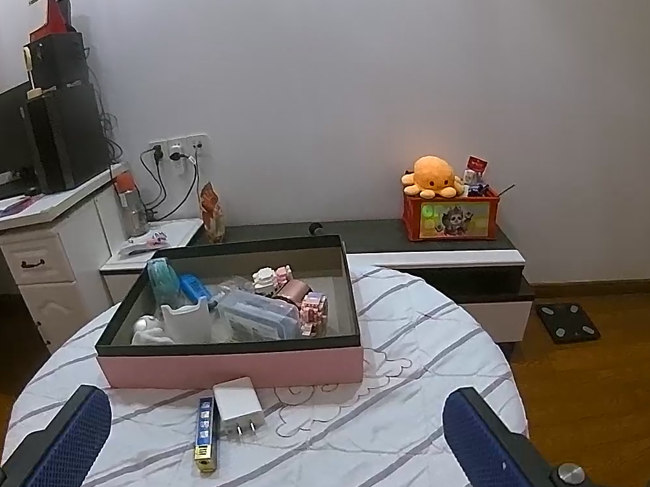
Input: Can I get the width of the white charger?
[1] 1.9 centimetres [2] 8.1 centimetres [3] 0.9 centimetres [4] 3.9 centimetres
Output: 4
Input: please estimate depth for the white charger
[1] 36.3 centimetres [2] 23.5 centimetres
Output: 1
